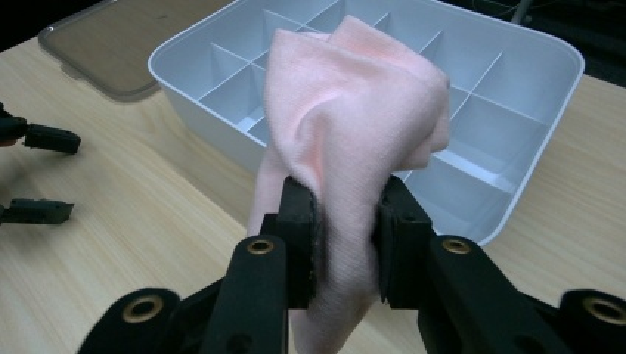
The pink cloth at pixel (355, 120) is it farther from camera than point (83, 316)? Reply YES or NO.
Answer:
NO
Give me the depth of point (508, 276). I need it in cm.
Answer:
23.8 cm
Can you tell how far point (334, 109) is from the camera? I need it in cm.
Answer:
8.3 cm
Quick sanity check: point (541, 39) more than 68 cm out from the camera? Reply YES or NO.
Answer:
NO
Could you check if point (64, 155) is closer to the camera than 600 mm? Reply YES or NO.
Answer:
YES
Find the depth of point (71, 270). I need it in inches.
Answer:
10.1 in
